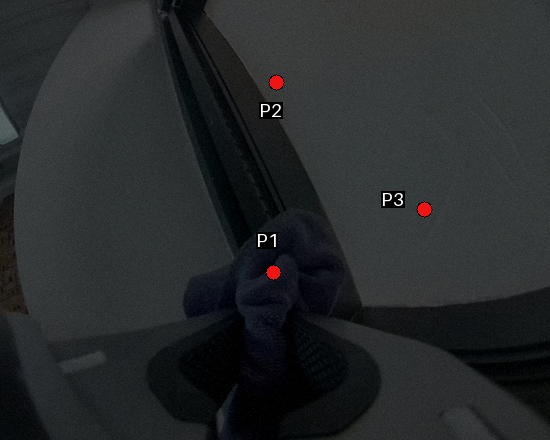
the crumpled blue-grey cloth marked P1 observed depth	3.8 in
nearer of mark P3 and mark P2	Mark P3
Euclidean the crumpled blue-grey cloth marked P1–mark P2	9.5 in
